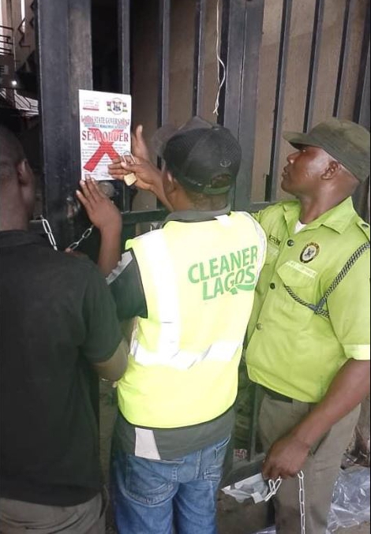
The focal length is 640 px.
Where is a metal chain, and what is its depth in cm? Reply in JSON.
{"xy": [48, 232], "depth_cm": 198.6}
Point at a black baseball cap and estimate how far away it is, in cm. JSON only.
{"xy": [199, 154], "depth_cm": 177.4}
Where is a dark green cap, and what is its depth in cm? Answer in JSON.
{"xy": [339, 143], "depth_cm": 193.4}
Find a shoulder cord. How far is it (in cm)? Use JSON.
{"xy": [332, 285], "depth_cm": 191.7}
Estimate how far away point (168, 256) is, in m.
1.769
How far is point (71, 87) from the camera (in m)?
1.966
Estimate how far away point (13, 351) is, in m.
1.688
